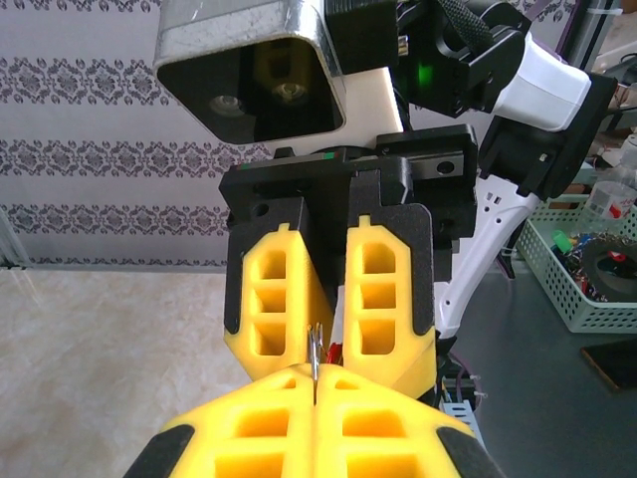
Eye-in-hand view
Prompt: From this vantage point, how far off is the spot at (304, 256), in centimetres? Just the number.
Response: 13.0

Prompt: Say which is nearer to the lens: the spot at (489, 303) or the spot at (376, 73).
Response: spot at (376, 73)

Prompt: please estimate depth for the spot at (176, 84)
Use centimetres. Just the number.
Response: 9.9

Prompt: For this image, determine the depth of the spot at (64, 303). Use centimetres. Just the number.
Response: 69.9

Prompt: Check if the spot at (275, 79) is closer to camera than the spot at (154, 321). Reply YES or NO.
Response: YES

Prompt: What distance separates the spot at (176, 84) from the spot at (376, 73), in centimetres? Just the number.
Response: 5.6

